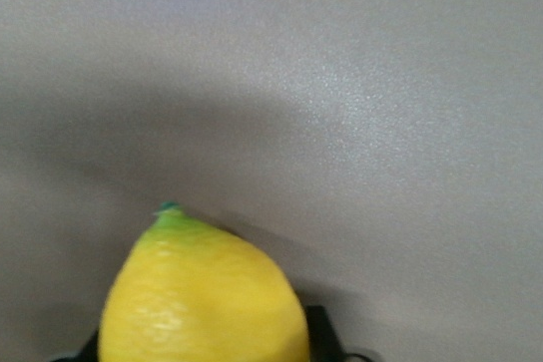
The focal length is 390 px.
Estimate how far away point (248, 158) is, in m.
0.144
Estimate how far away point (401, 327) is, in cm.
15.6
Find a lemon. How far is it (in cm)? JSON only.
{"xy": [204, 329], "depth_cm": 10.3}
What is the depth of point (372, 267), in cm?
15.1
